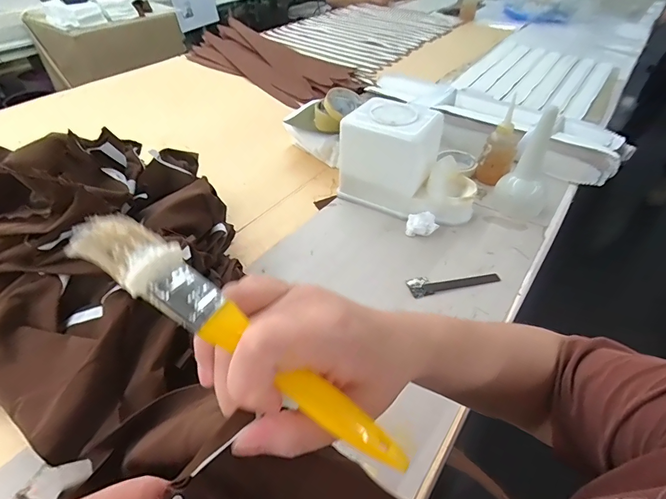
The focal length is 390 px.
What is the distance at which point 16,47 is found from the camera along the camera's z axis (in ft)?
5.798

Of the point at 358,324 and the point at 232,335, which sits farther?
the point at 358,324

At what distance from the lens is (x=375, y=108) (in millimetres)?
690

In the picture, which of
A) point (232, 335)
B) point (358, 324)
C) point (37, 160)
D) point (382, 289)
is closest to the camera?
point (232, 335)

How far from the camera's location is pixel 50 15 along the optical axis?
1.610m

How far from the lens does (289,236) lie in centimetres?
68.0

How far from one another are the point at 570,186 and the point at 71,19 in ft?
6.173

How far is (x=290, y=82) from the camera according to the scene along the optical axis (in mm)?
1146

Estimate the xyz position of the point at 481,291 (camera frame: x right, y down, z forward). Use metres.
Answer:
(0.223, 0.063, 0.589)

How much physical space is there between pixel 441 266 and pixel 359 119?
0.928 ft

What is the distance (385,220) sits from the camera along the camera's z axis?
0.723 m

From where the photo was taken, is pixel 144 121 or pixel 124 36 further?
pixel 124 36

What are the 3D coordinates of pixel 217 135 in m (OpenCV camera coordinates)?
(-0.272, -0.269, 0.924)

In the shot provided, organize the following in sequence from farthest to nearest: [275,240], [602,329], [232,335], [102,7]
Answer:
[602,329], [102,7], [275,240], [232,335]

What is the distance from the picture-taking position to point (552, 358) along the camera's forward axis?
1.063 ft

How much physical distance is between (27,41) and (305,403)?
2295 mm

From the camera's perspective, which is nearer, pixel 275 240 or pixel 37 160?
pixel 37 160

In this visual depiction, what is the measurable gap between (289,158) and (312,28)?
0.969m

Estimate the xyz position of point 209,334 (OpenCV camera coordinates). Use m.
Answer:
(-0.052, 0.036, 0.165)

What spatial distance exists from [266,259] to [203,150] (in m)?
0.413

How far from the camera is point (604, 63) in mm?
1522

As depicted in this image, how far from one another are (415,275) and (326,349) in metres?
0.458

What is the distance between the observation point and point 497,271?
0.621 meters
